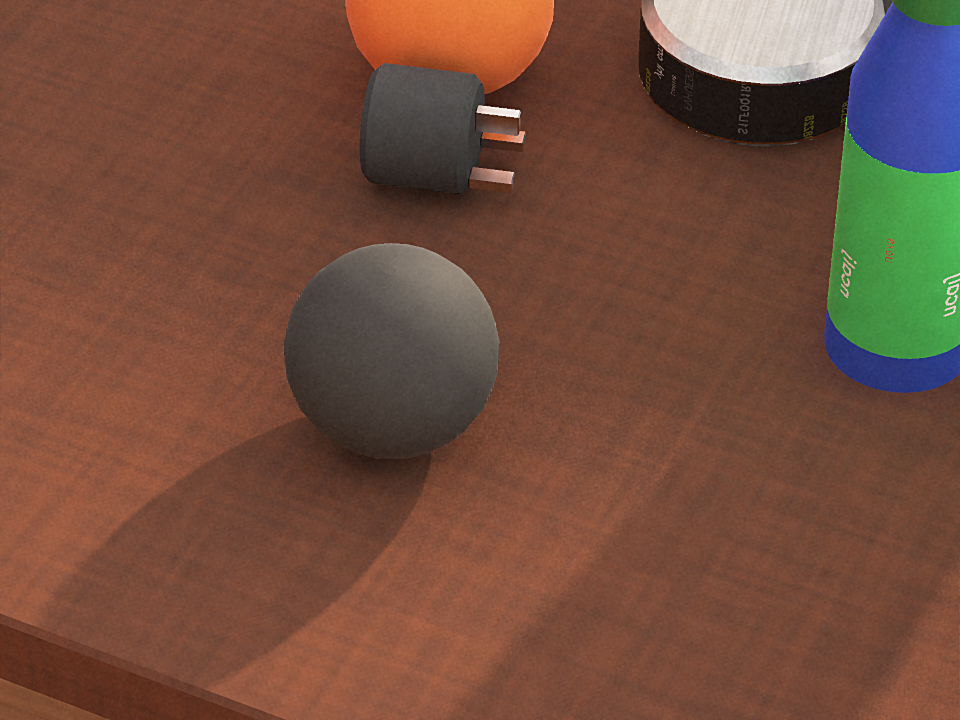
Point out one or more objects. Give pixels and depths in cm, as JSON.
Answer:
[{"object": "plug", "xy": [433, 131], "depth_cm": 110.5}, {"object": "can", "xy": [754, 64], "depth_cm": 113.0}]

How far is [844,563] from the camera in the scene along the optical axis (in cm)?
100.8

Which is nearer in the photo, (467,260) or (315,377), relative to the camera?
(315,377)

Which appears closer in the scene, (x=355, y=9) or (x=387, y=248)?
(x=387, y=248)

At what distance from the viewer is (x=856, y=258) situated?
103.5 cm

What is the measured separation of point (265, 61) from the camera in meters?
1.19

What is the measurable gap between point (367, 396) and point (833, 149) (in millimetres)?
236

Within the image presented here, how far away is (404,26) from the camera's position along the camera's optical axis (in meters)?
1.13

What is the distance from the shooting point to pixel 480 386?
1.01 metres

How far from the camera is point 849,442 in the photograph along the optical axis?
104.6 centimetres

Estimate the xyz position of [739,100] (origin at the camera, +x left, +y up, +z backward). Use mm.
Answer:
(-89, 89, -1135)

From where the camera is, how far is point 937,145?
0.99m

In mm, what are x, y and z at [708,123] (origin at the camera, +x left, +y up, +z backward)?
(-79, 82, -1147)

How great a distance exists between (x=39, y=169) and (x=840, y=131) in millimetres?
279

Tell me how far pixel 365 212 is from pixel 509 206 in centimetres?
4.9

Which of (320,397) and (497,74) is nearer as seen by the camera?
(320,397)

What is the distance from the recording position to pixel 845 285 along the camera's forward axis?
1047 millimetres

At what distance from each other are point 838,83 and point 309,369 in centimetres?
24.1
